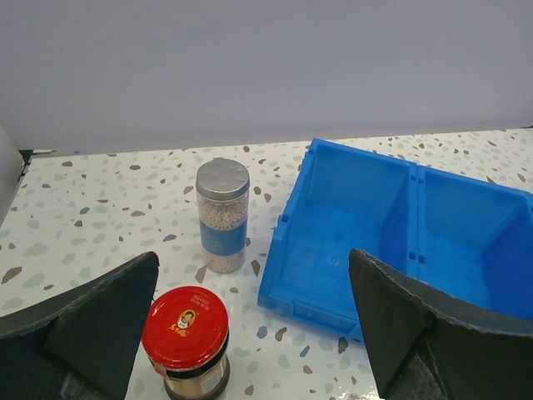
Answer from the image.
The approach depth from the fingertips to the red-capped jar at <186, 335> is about 0.7 centimetres.
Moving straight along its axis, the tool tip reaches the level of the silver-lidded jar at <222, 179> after 16.8 centimetres.
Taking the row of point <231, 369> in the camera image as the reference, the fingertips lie above it.
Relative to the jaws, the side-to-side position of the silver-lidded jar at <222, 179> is 4.3 centimetres to the left.
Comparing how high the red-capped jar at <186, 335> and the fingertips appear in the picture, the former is lower.
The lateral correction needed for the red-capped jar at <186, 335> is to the left.
